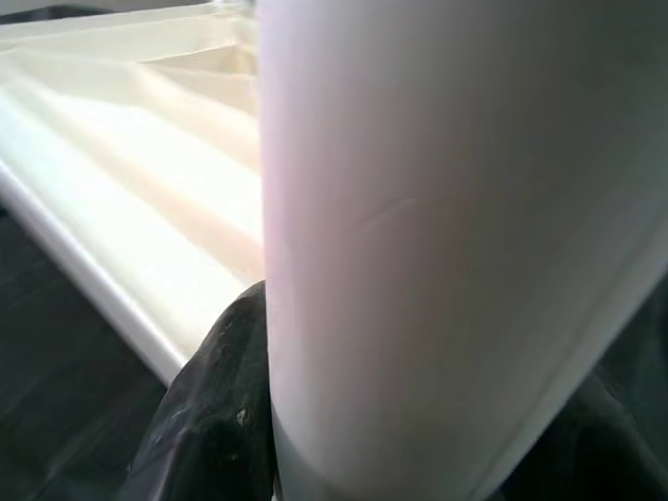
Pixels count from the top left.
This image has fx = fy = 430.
The range from the camera to the spot at pixel <232, 323> is 7 centimeters.
The straight-line distance between the spot at pixel <256, 319> and the spot at pixel <293, 444> is 2 centimeters.
Looking through the camera, the spot at pixel <508, 243> is about 5 centimeters away.
In camera coordinates, the spot at pixel <293, 444> has a depth of 6 centimeters.
The actual distance between the spot at pixel <232, 323> and the spot at pixel <511, 467> is close to 5 centimeters.
In the real scene, the spot at pixel <523, 462> and the spot at pixel <266, 434> are separated by 4 centimeters, point to point.
